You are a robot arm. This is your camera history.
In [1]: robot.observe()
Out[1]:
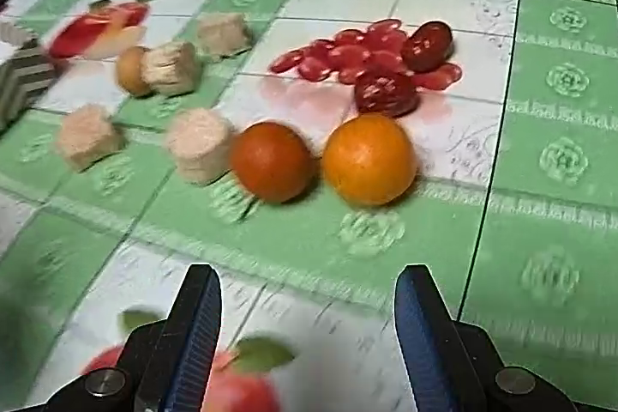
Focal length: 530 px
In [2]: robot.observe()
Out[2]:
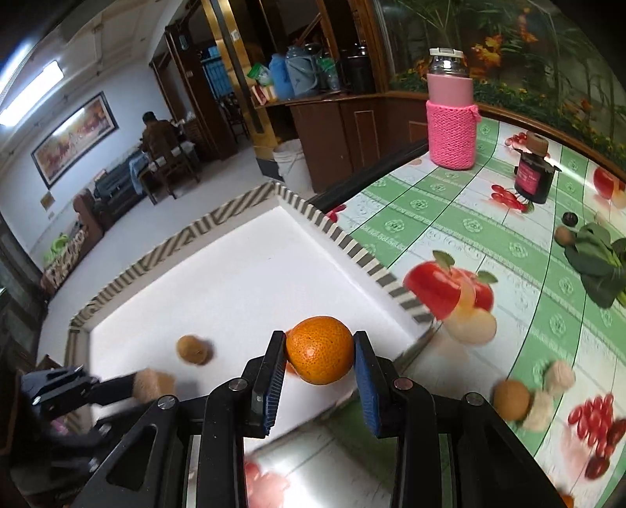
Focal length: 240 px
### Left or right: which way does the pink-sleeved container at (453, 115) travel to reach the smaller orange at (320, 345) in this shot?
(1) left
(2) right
(1) left

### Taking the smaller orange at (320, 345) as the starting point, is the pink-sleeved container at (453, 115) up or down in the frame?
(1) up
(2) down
(1) up

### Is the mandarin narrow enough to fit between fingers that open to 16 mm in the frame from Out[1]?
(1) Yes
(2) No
(2) No

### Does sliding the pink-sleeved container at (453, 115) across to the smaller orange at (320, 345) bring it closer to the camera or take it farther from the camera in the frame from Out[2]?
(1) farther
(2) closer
(2) closer

